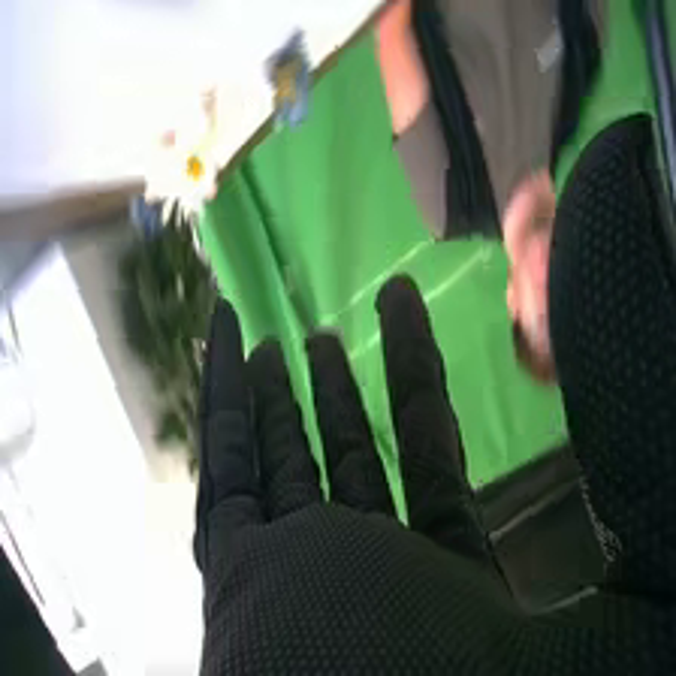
**What depth would a depth sensor at the camera report for the surface at column 76, row 414 (m)?**
Looking through the camera, the surface at column 76, row 414 is about 2.50 m away.

**what is distance of the surface at column 354, row 113 to the camera
Measure in m.**
From the viewpoint of this photo, the surface at column 354, row 113 is 1.29 m away.

**Where along the depth axis is the surface at column 261, row 101, counting from the camera (m)?**
Along the camera's viewing axis, the surface at column 261, row 101 is 0.33 m out.

